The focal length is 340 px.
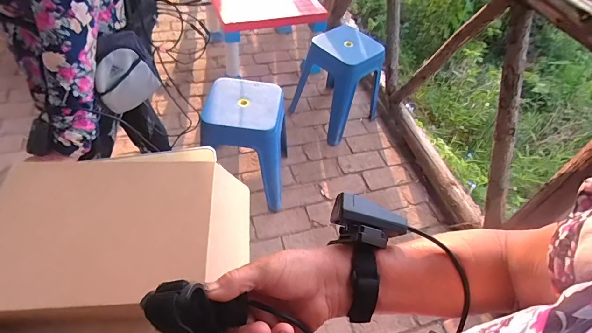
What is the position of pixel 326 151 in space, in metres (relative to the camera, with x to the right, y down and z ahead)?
(0.166, -0.083, 1.872)

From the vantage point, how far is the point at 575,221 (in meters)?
0.28

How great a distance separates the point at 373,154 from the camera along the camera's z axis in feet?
6.21

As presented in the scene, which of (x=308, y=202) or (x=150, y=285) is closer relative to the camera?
(x=150, y=285)

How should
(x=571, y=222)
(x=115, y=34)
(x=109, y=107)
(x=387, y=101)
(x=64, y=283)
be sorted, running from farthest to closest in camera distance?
(x=387, y=101)
(x=109, y=107)
(x=115, y=34)
(x=64, y=283)
(x=571, y=222)

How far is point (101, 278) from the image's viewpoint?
1.755 ft

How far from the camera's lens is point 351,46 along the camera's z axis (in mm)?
1663

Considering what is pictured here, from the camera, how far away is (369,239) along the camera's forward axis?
322 mm

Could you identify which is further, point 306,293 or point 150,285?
point 150,285

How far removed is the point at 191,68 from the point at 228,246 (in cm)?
183.1

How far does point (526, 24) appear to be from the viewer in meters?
1.10

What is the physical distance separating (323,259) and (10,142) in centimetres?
191.2

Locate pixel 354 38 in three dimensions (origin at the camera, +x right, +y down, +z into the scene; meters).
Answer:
(0.289, -0.637, 1.710)

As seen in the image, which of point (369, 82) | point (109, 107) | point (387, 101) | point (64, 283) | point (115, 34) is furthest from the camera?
point (369, 82)

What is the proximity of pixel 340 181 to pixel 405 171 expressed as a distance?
377mm

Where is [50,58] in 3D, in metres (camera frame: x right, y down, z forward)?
(-0.458, -0.201, 0.642)

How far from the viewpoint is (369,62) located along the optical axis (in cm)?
166.0

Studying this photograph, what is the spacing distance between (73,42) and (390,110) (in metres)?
1.67

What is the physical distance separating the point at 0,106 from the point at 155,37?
1.01 metres

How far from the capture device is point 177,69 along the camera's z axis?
2128 millimetres

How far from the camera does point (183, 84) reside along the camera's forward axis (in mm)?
2165

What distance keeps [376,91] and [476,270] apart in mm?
1792

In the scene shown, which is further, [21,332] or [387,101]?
[387,101]
